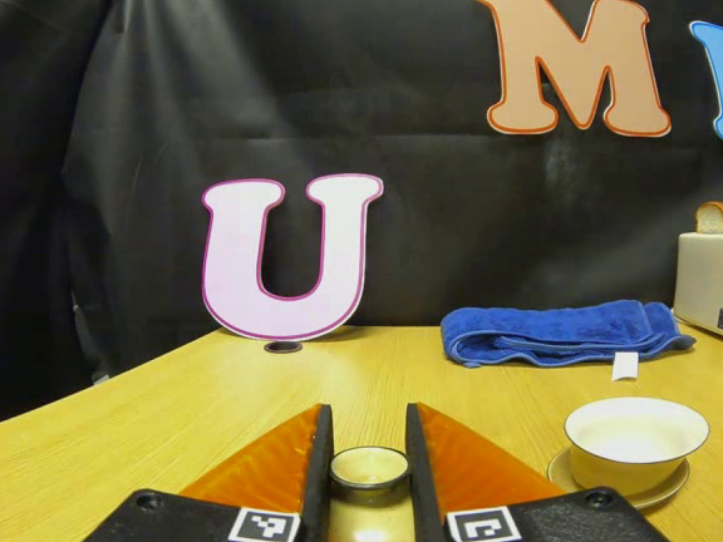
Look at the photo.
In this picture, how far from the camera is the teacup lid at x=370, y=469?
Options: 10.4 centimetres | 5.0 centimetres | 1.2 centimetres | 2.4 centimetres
10.4 centimetres
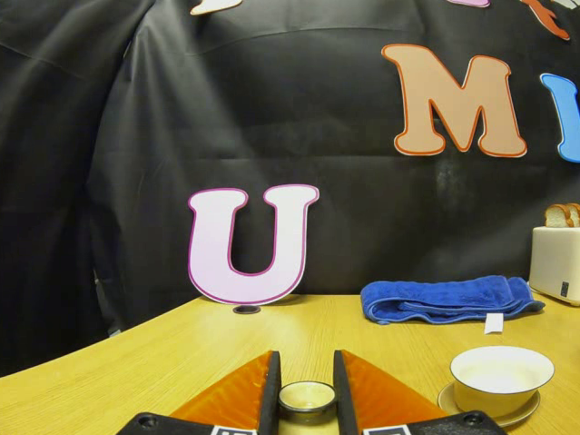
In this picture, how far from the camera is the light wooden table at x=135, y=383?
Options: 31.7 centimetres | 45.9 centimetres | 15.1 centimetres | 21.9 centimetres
21.9 centimetres
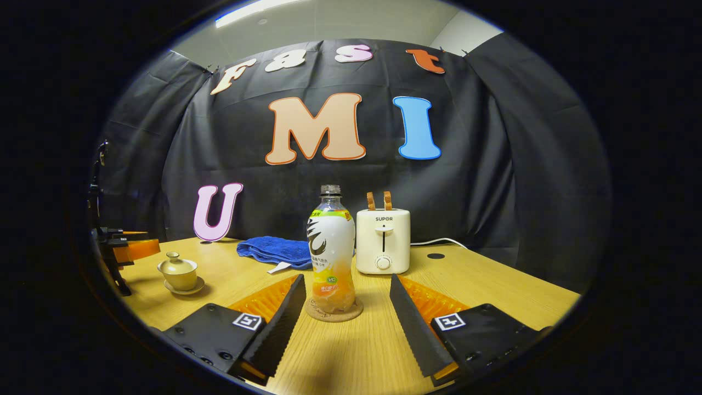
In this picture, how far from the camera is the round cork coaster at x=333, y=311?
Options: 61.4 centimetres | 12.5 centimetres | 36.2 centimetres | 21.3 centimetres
21.3 centimetres
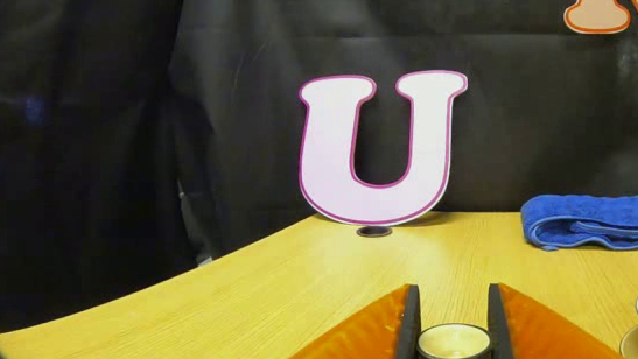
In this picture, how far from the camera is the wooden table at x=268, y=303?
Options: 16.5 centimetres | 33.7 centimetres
33.7 centimetres
